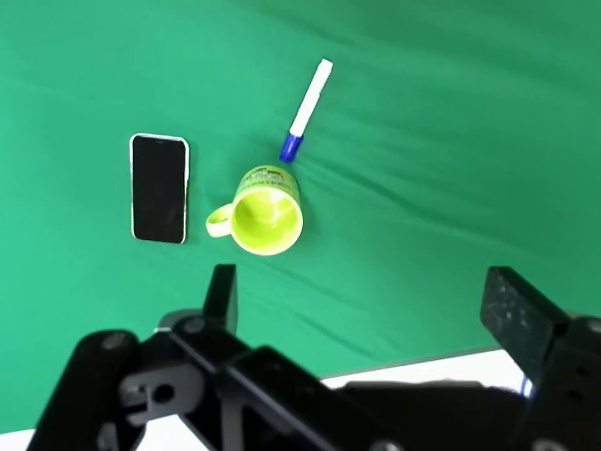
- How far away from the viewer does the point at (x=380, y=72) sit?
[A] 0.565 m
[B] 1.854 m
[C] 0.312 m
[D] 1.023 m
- [A]
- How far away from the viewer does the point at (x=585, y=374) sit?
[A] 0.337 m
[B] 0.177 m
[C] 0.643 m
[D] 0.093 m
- [D]
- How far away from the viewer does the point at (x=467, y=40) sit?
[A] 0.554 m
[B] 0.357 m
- [A]
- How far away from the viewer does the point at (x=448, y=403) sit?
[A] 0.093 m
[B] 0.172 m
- [A]
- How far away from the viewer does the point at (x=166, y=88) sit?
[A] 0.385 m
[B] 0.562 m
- [B]
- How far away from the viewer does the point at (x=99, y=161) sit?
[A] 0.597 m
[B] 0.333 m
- [A]
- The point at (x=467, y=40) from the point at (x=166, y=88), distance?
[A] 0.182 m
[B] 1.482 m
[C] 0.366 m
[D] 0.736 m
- [C]
